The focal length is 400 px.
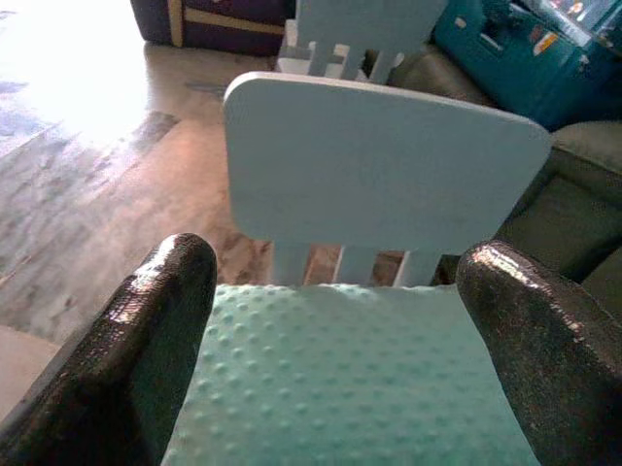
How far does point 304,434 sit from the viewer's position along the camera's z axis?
338 mm

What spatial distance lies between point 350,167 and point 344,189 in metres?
0.028

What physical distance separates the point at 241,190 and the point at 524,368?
1.266 ft

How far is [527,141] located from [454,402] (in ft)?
0.982

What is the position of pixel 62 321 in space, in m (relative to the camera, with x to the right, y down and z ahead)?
(-0.536, 0.190, 0.829)

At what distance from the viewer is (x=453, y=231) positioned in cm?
51.4

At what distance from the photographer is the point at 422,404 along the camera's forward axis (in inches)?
14.59

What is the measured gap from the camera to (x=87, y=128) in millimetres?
1278

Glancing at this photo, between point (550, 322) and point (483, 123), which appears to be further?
point (483, 123)

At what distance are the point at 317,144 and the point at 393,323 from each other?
0.213 metres

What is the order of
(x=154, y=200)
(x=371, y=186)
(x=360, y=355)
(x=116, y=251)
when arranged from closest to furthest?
(x=360, y=355) → (x=371, y=186) → (x=116, y=251) → (x=154, y=200)

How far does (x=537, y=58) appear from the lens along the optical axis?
81.2 cm

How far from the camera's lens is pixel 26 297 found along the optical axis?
0.849m

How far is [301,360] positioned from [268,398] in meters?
0.049

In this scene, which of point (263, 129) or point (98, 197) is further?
point (98, 197)

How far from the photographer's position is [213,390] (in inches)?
14.17

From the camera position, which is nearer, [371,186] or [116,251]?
[371,186]

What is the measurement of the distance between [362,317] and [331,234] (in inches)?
4.33

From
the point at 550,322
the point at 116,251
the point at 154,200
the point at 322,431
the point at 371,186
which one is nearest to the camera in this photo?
the point at 550,322

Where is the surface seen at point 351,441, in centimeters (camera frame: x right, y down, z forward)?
(3.0, 18.2, 34.1)

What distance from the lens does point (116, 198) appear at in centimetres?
109.1

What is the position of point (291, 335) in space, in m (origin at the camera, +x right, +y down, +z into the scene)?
(-0.026, 0.106, 0.406)

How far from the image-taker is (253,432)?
33.7 cm
